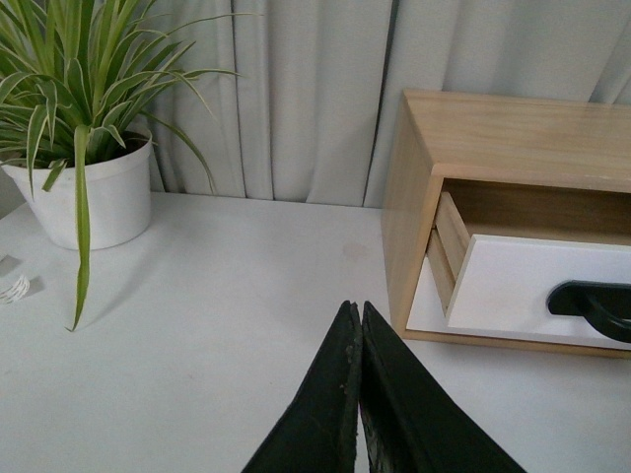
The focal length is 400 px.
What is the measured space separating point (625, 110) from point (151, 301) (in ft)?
2.14

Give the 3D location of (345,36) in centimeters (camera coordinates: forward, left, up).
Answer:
(51.6, -4.0, 27.1)

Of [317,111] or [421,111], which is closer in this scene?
[421,111]

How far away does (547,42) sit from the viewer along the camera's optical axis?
0.51 metres

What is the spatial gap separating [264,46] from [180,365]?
1.358ft

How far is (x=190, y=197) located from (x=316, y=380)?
66.6 centimetres

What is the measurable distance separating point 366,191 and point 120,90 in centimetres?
39.0

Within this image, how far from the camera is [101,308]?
1.502 feet

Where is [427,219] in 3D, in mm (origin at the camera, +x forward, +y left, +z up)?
(346, -99, 20)

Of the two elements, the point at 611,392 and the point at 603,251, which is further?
the point at 611,392

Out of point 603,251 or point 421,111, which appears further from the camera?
point 421,111

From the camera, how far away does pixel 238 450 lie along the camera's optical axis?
33.0 centimetres

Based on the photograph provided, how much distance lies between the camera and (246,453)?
32.8cm

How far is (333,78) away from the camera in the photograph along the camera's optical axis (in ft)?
1.81

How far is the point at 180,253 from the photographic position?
1.822 ft

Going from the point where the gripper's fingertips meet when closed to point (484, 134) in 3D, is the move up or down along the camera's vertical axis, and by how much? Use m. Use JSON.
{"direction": "up", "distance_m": 0.130}

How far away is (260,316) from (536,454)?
11.86 inches

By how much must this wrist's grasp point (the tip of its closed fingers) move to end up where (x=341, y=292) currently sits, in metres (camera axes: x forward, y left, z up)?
(0.405, -0.025, -0.043)

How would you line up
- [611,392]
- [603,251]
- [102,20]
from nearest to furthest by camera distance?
[603,251] < [611,392] < [102,20]

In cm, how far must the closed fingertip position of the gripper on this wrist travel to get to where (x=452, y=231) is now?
22.6

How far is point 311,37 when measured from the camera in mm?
530

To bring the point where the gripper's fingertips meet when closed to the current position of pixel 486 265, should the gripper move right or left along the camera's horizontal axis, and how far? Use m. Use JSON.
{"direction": "right", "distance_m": 0.103}

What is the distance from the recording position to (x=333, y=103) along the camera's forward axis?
1.880 feet

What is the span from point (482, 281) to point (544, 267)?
0.04 meters

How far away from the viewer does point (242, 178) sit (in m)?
0.67

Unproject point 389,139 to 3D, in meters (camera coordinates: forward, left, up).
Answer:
(0.596, -0.113, 0.156)

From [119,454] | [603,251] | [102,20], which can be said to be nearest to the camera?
[603,251]
